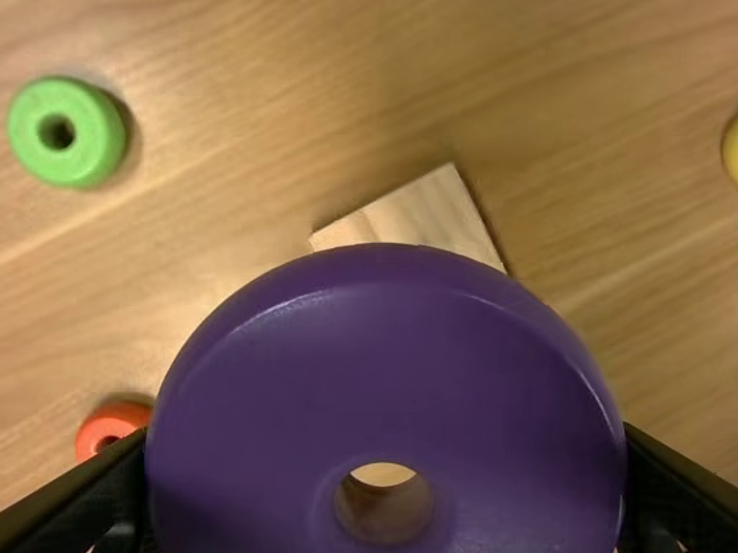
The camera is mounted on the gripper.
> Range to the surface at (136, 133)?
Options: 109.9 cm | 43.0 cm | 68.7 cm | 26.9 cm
26.9 cm
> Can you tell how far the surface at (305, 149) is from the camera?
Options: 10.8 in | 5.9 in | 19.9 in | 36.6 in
10.8 in
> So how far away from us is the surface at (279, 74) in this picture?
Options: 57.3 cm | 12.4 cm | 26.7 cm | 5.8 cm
26.7 cm
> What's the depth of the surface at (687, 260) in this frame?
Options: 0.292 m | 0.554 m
0.292 m
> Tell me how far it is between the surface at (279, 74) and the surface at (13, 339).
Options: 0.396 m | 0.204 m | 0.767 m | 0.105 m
0.204 m
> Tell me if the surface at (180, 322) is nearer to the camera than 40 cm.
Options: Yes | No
Yes
